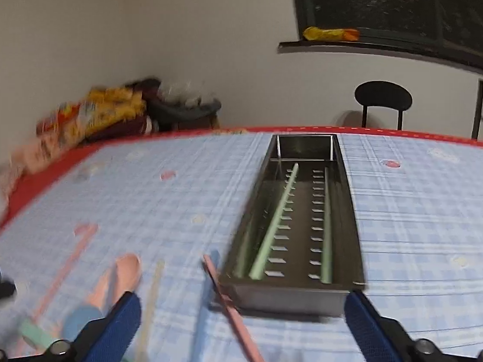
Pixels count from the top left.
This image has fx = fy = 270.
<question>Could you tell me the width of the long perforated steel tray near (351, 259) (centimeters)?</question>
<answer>Just about 10.1 centimeters.</answer>
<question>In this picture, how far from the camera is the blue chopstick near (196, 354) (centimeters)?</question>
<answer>Depth: 16.8 centimeters.</answer>
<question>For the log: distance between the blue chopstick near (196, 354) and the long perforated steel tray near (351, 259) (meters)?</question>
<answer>About 0.128 meters, straight-line.</answer>
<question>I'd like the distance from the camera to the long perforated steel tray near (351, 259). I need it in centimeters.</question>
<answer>I'd estimate 17.4 centimeters.</answer>
